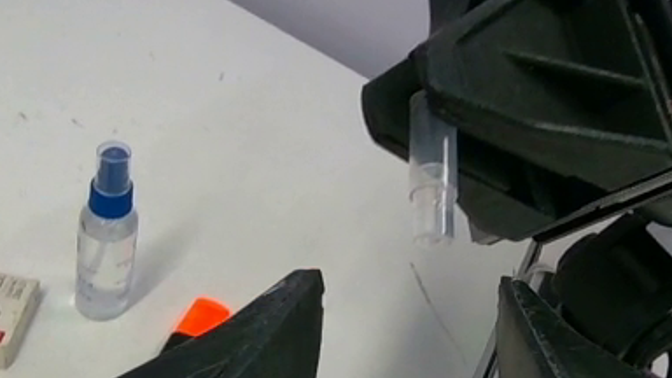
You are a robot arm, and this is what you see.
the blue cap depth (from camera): 366 millimeters
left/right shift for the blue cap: left: 167 millimeters
